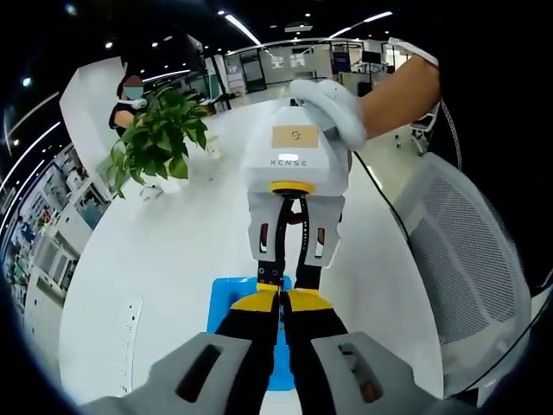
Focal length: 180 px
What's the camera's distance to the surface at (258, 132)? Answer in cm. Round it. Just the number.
10
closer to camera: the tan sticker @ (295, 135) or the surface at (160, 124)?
tan sticker @ (295, 135)
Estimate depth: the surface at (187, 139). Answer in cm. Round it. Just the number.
103
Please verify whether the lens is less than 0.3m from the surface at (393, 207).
no
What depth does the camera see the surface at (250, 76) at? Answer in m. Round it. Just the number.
4.64
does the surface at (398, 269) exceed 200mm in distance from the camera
yes
